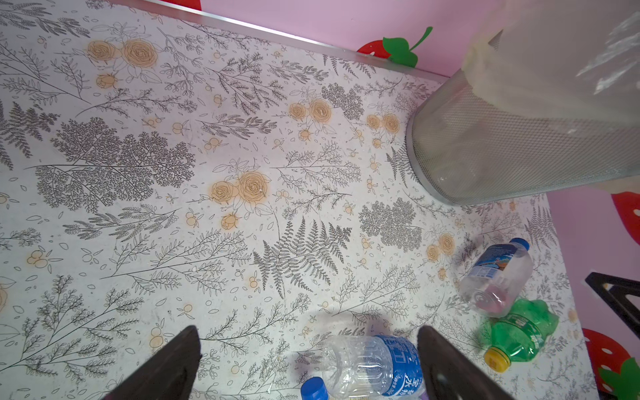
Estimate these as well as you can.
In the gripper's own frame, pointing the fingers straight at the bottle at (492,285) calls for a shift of 29.9 cm to the right and 18.8 cm down.
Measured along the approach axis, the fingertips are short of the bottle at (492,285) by 21.5 cm.
